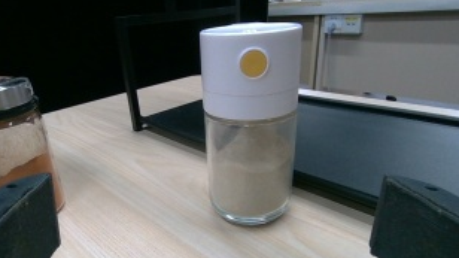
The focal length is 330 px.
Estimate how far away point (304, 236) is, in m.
0.209
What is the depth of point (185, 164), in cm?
31.8
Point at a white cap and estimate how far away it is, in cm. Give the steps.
Location: (249, 51)
Endpoints: (201, 70), (298, 70)
Size in the image = 298 - 201 = 97 px
Actual size: about 5.6 cm
Depth = focal length * actual size / size in the image = 330 * 5.6 / 97 = 19.1 cm
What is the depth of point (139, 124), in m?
0.413
